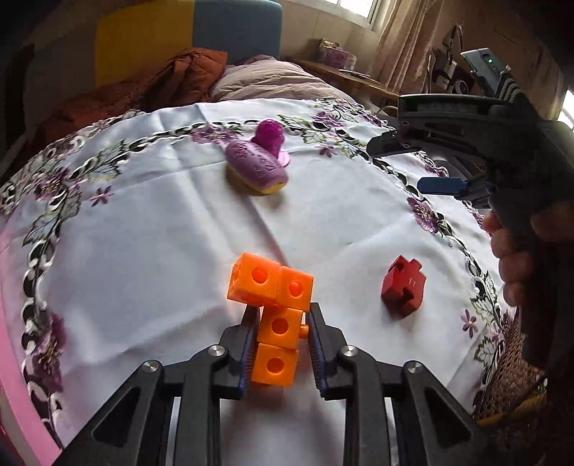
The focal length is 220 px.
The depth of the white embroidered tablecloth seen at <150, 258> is 13.3 cm.
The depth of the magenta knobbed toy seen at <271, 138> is 19.9 cm.
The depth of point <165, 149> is 20.7 cm.
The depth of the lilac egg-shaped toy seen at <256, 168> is 17.9 cm.
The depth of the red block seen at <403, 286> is 14.3 cm.
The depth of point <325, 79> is 73.5 cm.
